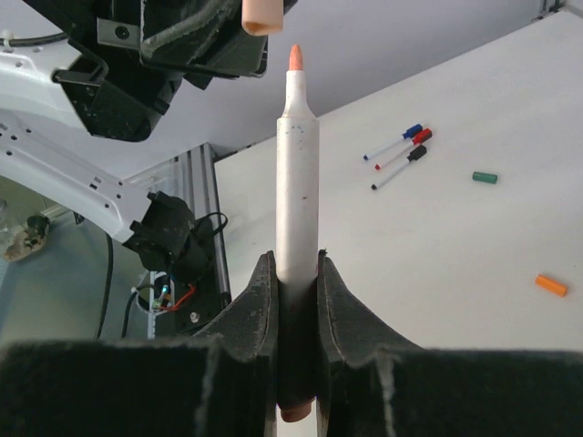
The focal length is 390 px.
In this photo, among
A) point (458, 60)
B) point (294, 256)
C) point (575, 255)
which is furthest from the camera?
point (458, 60)

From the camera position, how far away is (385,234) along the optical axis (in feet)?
1.761

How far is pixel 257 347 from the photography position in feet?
0.234

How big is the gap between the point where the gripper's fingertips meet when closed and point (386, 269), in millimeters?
378

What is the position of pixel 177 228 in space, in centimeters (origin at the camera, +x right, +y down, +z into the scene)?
(-15.0, 1.3, 52.3)

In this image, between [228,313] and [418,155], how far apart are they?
0.557m

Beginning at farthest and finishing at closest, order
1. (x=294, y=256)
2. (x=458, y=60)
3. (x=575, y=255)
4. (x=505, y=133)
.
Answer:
(x=458, y=60) → (x=505, y=133) → (x=575, y=255) → (x=294, y=256)

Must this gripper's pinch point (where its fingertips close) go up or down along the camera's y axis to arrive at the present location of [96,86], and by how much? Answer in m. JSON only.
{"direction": "up", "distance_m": 0.112}

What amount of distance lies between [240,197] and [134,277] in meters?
0.221

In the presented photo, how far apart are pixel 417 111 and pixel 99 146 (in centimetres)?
60.4

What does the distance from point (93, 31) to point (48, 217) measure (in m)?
0.721

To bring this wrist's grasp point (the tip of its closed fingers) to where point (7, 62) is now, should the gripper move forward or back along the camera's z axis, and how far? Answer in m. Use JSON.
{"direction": "forward", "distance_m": 0.163}

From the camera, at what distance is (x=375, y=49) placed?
74.6cm

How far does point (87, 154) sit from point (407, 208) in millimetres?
626

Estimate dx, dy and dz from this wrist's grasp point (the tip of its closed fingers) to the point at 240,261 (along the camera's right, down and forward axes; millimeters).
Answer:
(-81, 49, 453)

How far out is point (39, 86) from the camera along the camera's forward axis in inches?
12.25

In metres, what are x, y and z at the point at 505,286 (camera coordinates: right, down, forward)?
(0.244, 0.078, 0.438)

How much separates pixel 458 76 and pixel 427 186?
0.824 ft

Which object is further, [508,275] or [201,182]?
[201,182]

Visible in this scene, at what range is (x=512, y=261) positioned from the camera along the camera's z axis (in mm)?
452

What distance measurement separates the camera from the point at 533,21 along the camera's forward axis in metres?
0.759

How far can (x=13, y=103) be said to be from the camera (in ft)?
1.102

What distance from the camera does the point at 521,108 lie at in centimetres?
58.3

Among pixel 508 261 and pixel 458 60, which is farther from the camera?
pixel 458 60

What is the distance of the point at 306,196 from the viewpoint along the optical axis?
0.110 meters

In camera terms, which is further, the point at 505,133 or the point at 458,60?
the point at 458,60

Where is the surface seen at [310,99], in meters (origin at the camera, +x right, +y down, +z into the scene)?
(0.039, -0.242, 0.798)
